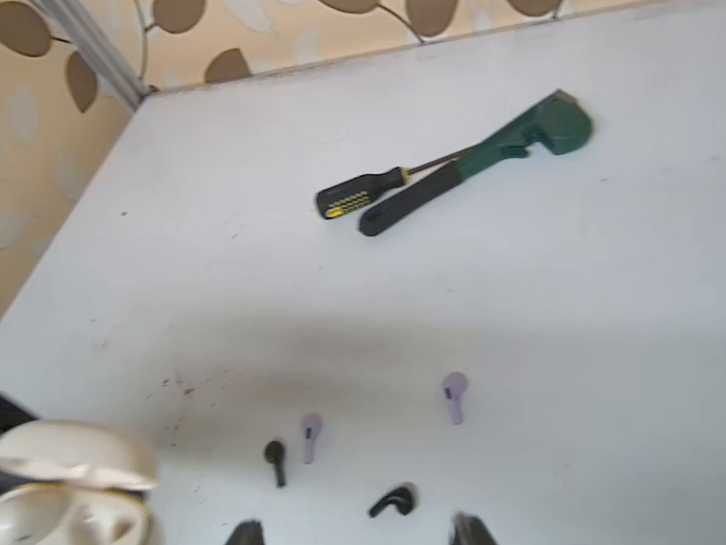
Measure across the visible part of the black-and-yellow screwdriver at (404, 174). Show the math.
Real size: about 15.9 cm
Edge pixels: (317, 208), (472, 148)
Apparent size = sqrt((472 - 317)^2 + (208 - 148)^2) = 166 px
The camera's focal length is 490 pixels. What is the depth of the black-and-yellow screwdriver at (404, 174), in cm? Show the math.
Distance from the camera = focal length * real size / apparent size = 490 * 15.9 / 166 = 46.9 cm
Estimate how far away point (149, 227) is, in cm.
61.4
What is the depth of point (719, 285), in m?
0.336
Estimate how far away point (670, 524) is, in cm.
27.7
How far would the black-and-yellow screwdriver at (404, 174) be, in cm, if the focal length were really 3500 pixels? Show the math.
Distance from the camera = focal length * real size / apparent size = 3500 * 15.9 / 166 = 335.2 cm
